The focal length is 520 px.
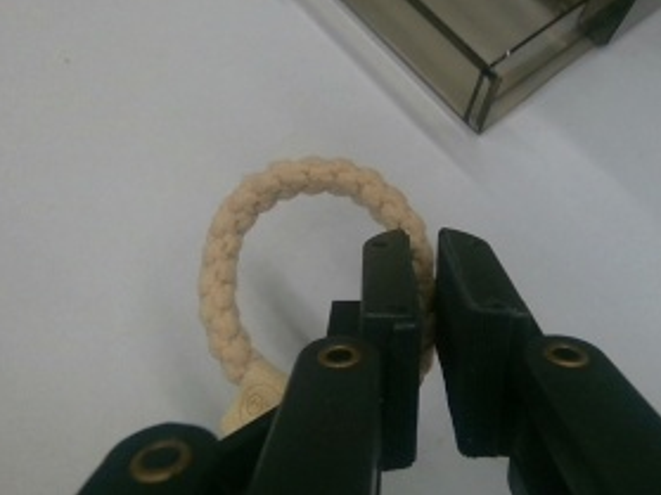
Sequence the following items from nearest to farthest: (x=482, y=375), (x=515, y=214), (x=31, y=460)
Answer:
(x=482, y=375) < (x=31, y=460) < (x=515, y=214)

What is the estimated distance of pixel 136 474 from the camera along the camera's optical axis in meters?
0.056

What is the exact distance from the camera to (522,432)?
6.9cm

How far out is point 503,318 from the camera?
0.231 ft

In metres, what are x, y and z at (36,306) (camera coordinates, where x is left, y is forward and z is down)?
(0.083, 0.153, 0.017)

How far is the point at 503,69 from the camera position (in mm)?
157

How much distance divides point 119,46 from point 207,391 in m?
0.127

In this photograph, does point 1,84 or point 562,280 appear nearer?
point 562,280

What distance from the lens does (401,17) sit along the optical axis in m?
0.169

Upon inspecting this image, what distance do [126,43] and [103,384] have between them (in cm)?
12.0

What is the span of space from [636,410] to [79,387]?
137 mm

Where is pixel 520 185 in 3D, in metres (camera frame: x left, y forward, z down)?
(-0.064, 0.169, -0.021)

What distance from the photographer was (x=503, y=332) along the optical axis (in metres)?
0.071

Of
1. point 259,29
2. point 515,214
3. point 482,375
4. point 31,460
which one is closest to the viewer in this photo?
point 482,375

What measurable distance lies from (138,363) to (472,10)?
17.0 cm

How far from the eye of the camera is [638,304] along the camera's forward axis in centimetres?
15.3

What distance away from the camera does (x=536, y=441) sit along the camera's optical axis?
0.214 ft

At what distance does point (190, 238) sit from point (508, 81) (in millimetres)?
115

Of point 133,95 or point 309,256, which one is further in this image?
point 133,95

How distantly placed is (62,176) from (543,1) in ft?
0.605

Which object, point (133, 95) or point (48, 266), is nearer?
point (48, 266)

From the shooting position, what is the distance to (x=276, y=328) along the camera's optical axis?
0.151 m

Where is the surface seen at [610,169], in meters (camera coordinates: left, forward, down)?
(-0.097, 0.171, -0.027)
